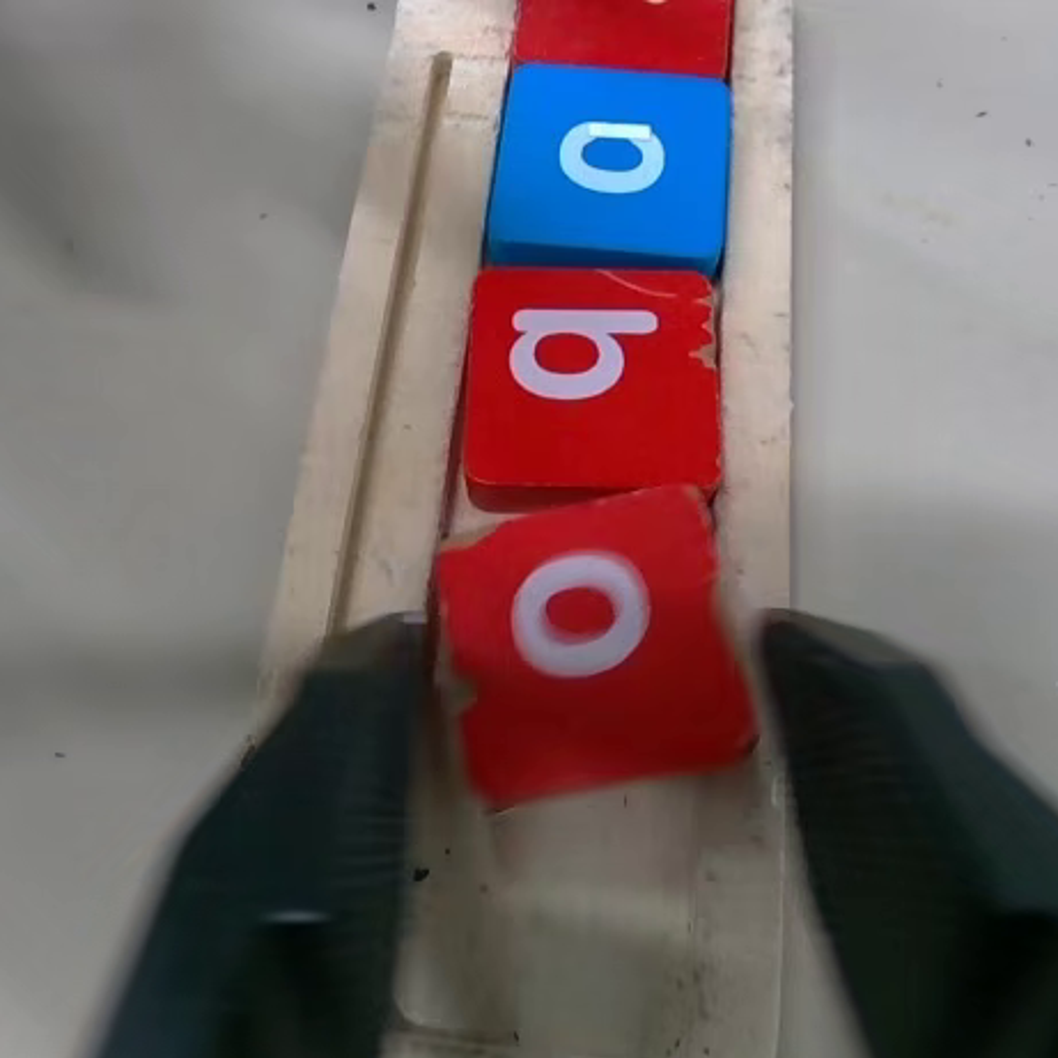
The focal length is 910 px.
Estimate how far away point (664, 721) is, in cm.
9.7
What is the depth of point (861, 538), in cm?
11.6
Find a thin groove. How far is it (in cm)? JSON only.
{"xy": [405, 265], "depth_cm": 12.9}
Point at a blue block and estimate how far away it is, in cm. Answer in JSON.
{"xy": [613, 159], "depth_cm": 12.4}
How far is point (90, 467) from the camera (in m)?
0.121
